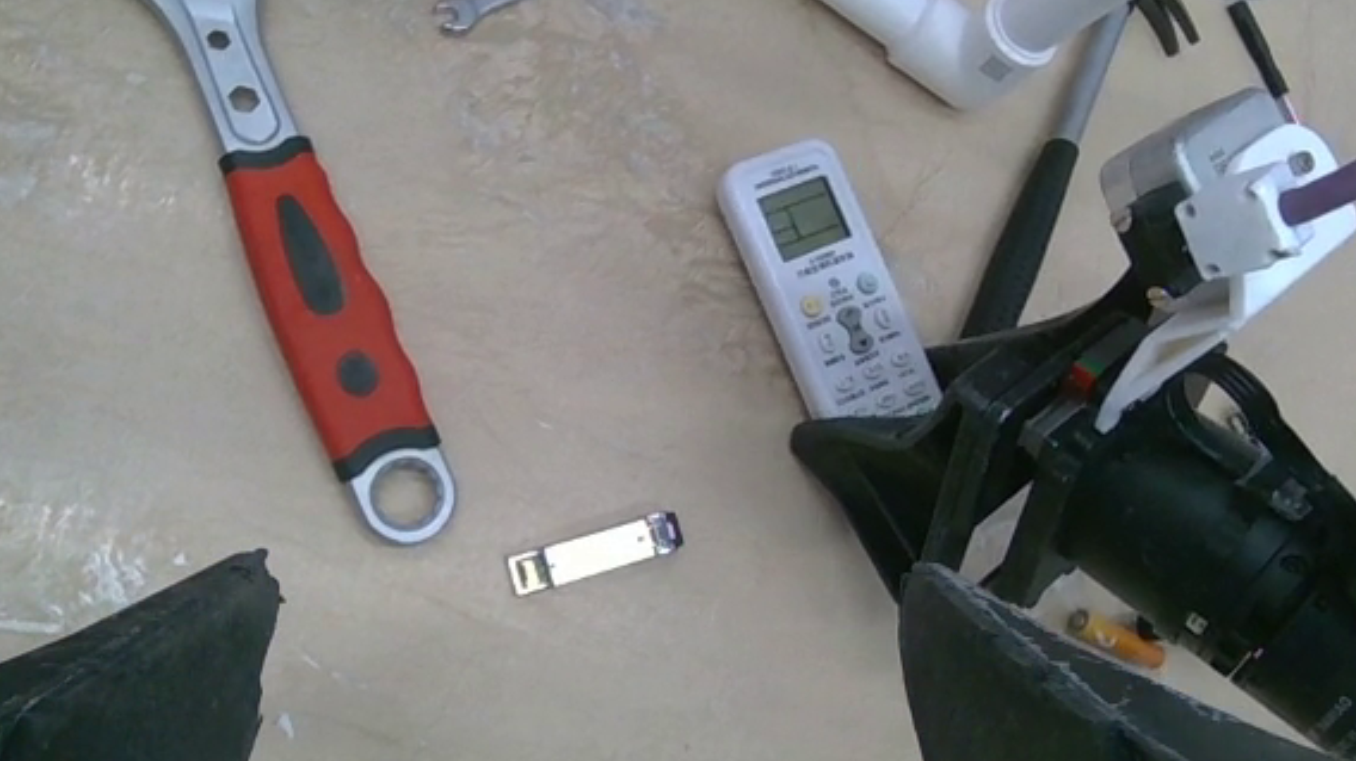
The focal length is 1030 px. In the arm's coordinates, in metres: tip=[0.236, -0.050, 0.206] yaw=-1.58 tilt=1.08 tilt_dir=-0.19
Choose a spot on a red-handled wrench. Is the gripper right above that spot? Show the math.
Red-handled wrench: pixel (309, 282)
Spot straight below the gripper: (412, 603)
Gap right in the picture ≈ -0.039 m
Gap up in the picture ≈ 0.097 m
Picture right, in the arm's axes = (cos(yaw), sin(yaw)) = (cos(-1.58), sin(-1.58)) = (-0.009, -1.000)
Picture up, in the arm's axes = (-sin(yaw), cos(yaw)) = (1.000, -0.009)
Move = gap right × picture right + gap up × picture up = -0.039 × (-0.009, -1.000) + 0.097 × (1.000, -0.009) = (0.097, 0.038) m
New position = tip + move = (0.236, -0.050) + (0.097, 0.038) = (0.333, -0.012) m
Length of the move = √(0.097² + 0.038²) = 0.104 m
Lined up (within 0.02 m)? 0.104 ≥ 0.02, so no
